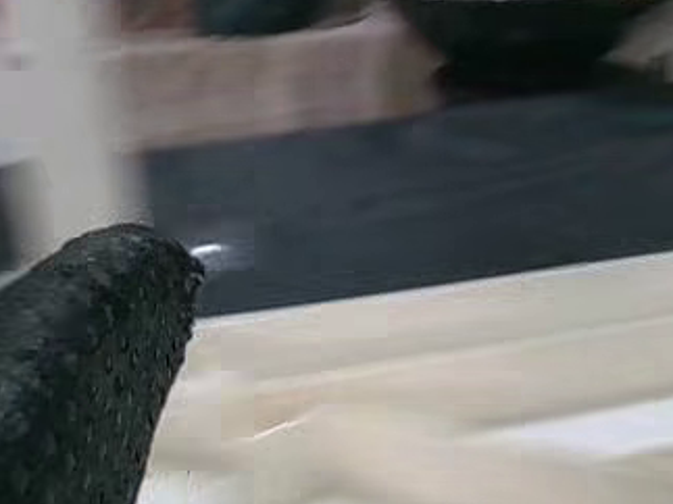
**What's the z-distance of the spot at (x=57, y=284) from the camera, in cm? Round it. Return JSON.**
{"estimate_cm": 8}

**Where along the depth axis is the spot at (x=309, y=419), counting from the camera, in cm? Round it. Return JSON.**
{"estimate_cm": 32}

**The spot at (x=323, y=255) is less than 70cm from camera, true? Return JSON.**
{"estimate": true}

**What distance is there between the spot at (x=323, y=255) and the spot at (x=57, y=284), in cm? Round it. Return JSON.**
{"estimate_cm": 40}

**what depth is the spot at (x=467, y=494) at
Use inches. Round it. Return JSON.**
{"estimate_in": 12}

